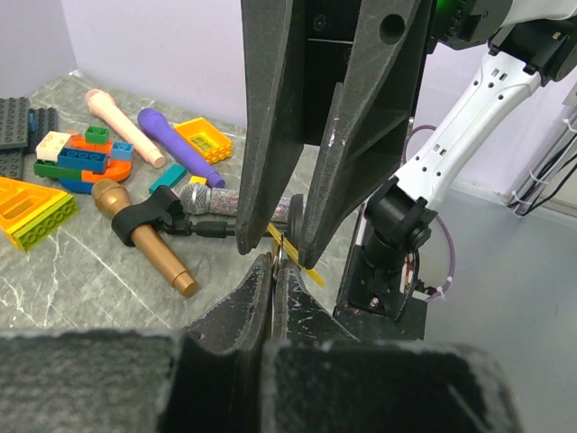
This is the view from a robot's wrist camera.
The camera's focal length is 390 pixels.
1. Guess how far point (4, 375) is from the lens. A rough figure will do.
3 cm
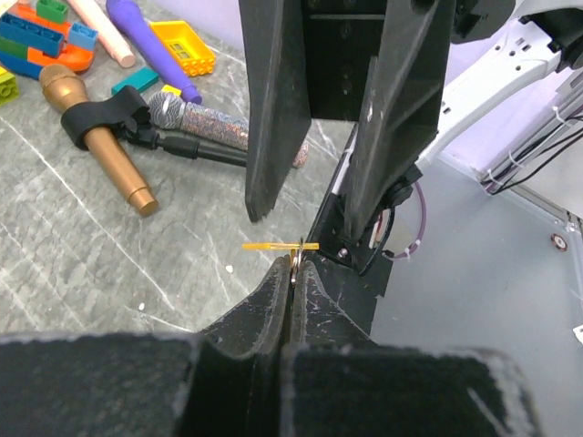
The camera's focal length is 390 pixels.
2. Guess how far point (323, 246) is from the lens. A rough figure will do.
54 cm
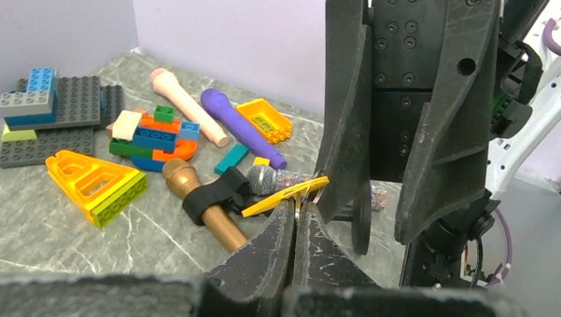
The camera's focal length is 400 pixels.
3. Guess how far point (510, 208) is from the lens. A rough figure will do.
71 cm
